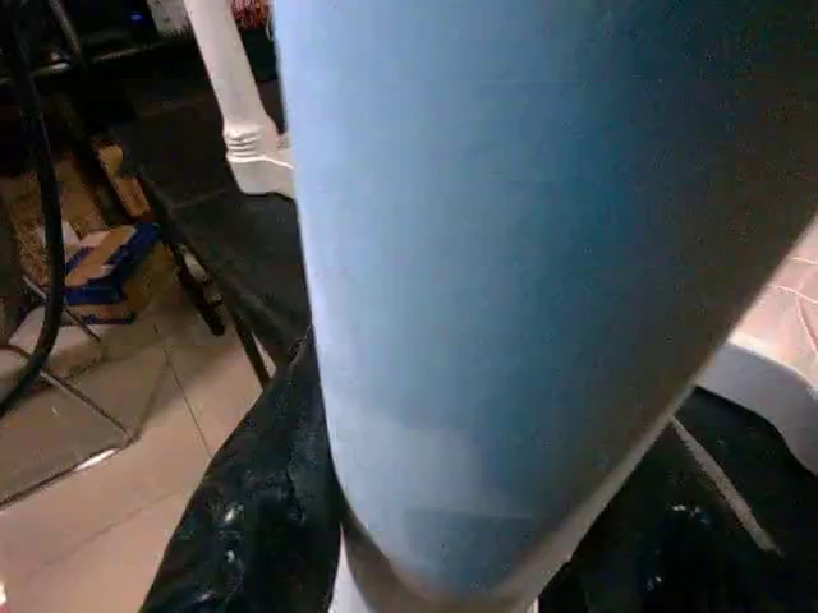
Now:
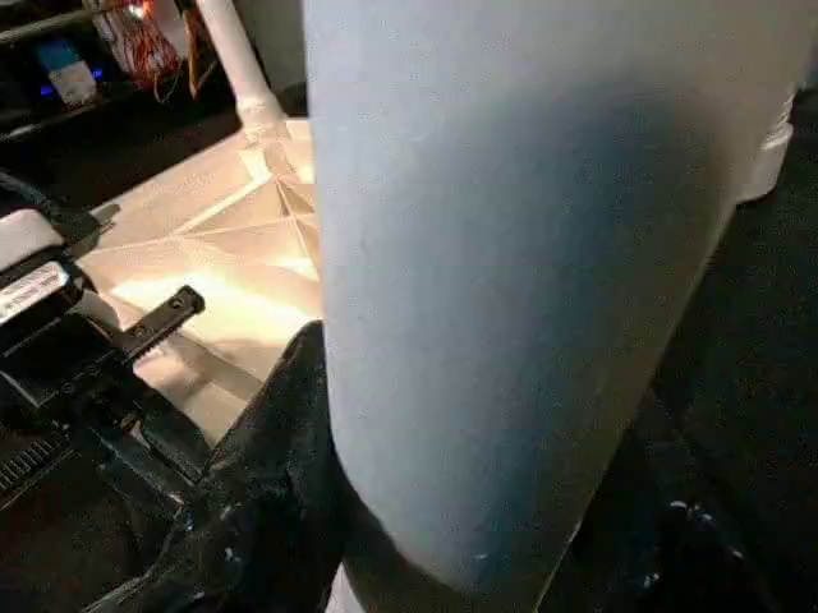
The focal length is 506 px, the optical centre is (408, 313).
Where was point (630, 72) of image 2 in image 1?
out of view
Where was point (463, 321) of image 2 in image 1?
out of view
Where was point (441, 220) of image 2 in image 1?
out of view
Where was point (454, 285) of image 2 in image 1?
out of view
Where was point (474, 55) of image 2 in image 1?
out of view
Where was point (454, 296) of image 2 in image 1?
out of view
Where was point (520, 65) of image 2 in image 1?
out of view
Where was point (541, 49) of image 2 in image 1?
out of view
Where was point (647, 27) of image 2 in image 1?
out of view
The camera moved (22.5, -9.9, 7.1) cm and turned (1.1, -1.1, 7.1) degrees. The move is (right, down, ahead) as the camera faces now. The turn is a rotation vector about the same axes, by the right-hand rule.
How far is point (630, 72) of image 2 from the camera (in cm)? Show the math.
Same point in image 1: out of view, so can't triangulate
Depth ≈ 3.7 cm
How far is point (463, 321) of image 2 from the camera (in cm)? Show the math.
Same point in image 1: out of view, so can't triangulate
Depth ≈ 5.0 cm
